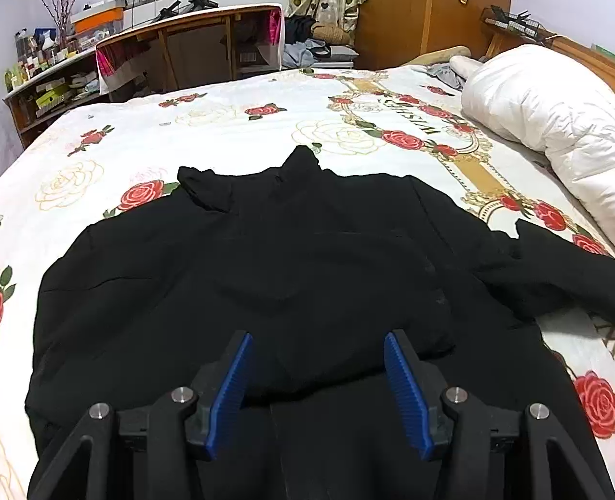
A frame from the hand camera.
Which of the two, the spot at [385, 464] or the spot at [206, 150], is further from the camera? Answer in a sentence.
Of the pair the spot at [385, 464] and the spot at [206, 150], the one farther out is the spot at [206, 150].
Which of the two, the spot at [294, 168] or the spot at [324, 404], is further from the camera? Answer in a sentence.
Of the pair the spot at [294, 168] and the spot at [324, 404], the one farther out is the spot at [294, 168].
Which of the two, the spot at [230, 71] or the spot at [423, 78], is further from the camera? Answer in a sentence.
Of the pair the spot at [230, 71] and the spot at [423, 78], the one farther out is the spot at [230, 71].
